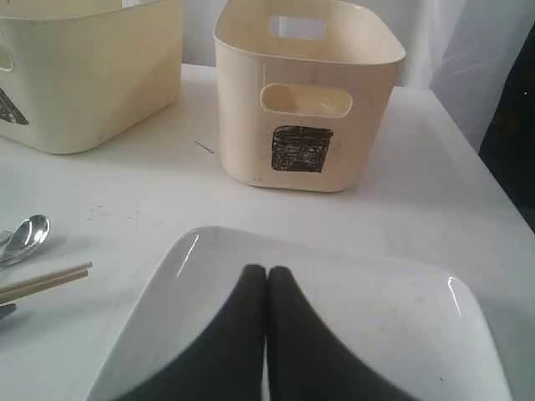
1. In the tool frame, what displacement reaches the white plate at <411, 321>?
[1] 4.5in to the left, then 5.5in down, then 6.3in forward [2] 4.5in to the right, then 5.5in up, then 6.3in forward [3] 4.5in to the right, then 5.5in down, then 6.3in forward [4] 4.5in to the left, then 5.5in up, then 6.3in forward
3
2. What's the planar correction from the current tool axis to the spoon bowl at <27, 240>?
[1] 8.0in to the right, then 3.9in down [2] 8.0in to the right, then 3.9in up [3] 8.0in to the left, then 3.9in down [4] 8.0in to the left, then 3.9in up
3
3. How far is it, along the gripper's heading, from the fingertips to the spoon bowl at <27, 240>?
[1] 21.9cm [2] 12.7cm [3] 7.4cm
1
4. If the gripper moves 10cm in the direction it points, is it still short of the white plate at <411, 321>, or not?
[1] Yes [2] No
1
